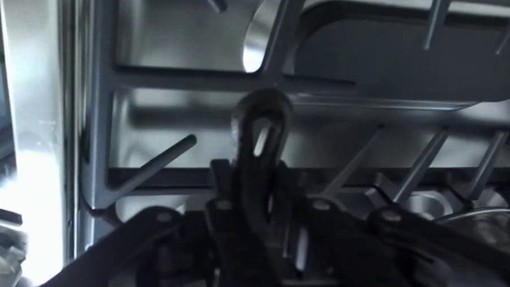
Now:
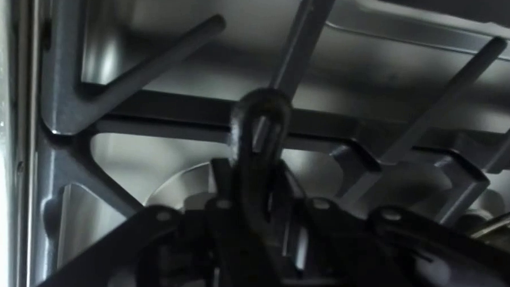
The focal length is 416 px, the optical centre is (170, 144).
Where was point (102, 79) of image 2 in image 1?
[118, 146]
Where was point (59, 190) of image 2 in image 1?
[97, 239]
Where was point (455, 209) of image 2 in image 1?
hidden
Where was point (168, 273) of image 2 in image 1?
on the gripper
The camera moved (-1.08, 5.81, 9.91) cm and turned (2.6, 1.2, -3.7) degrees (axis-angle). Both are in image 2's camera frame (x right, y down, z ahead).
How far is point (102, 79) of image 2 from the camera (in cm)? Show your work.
Match in image 1: (118, 146)
Lens distortion: small
Corrected for the turn = (118, 146) rotated by (-2.6, -1.2, 3.7) degrees = (108, 161)
Disparity in y = 161 − 79 = 82 px
Pixels from centre = 161 − 144 = 17 px
Depth = (focal length × move down − pixels from centre × move ahead) / disparity = (416 × 5.81 − 17 × 9.91) / 82 = (2416.96 − 168.47) / 82 = 2248.49 / 82 = 27.4 cm
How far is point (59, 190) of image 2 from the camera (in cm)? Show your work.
Match in image 1: (97, 239)
Lens distortion: small
Corrected for the turn = (97, 239) rotated by (-2.6, -1.2, 3.7) degrees = (80, 254)
Disparity in y = 254 − 190 = 64 px
Pixels from centre = 254 − 144 = 110 px
Depth = (focal length × move down − pixels from centre × move ahead) / disparity = (416 × 5.81 − 110 × 9.91) / 64 = (2416.96 − 1090.1) / 64 = 1326.86 / 64 = 20.7 cm
